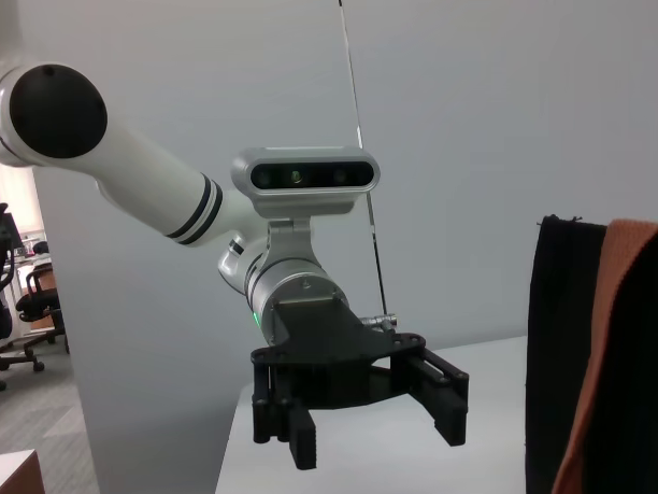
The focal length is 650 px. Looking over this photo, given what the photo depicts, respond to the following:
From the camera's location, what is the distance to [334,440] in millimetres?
608

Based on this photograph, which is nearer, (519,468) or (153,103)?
(519,468)

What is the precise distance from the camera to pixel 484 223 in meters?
0.806

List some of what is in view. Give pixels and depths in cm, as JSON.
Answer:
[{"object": "bag", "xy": [563, 349], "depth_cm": 25.9}]

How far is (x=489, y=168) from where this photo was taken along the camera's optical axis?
2.613 ft

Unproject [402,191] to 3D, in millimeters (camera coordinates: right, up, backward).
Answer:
(90, 69, -795)

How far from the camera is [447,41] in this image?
0.772 metres

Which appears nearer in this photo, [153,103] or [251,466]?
[251,466]

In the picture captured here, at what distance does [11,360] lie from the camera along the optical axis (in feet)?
10.902

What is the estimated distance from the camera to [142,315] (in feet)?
2.628

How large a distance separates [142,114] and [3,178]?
12.164 feet

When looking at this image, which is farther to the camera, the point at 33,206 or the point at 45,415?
the point at 33,206

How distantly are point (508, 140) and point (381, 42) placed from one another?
0.193 m

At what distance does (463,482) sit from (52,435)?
2.265 metres

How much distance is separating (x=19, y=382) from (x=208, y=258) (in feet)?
9.254

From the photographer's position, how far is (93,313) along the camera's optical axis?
798 millimetres

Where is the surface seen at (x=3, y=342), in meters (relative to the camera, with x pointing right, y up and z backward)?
(-1.747, -0.515, -3.559)

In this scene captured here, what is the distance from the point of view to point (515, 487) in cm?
48.1
